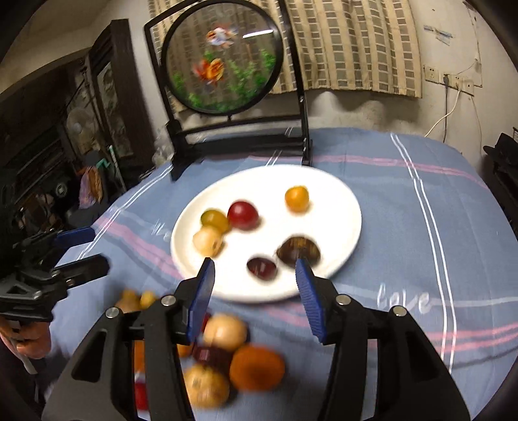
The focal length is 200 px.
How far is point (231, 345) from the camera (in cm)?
14.8
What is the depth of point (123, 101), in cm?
110.0
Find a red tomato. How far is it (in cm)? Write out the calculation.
Pixel: (243, 217)
Opposite edges: (228, 210), (258, 221)
Size in pixels = √((258 − 228)² + (221 − 210)²) = 32 px
Real size ≈ 4.3 cm
Depth = focal length × real size ÷ size in pixels = 200 × 4.3 ÷ 32 = 26.9 cm
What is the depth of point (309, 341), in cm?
14.8
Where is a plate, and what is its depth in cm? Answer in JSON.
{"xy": [332, 221], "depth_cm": 25.0}
